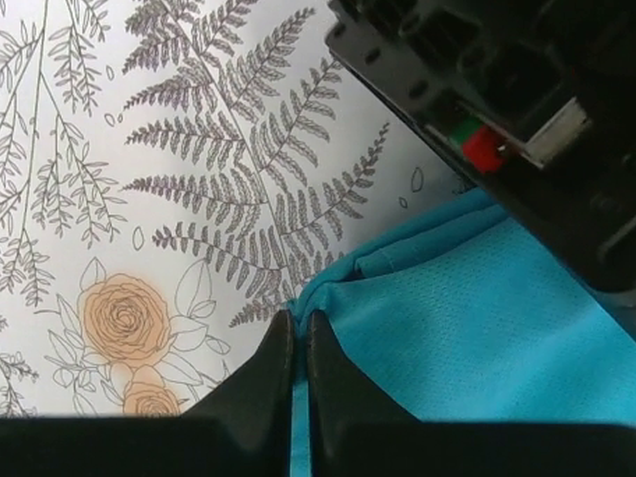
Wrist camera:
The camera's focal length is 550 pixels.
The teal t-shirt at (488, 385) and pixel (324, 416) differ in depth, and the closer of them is pixel (324, 416).
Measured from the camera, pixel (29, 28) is 0.203 m away.
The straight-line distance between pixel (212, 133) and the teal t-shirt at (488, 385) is 0.127 m.
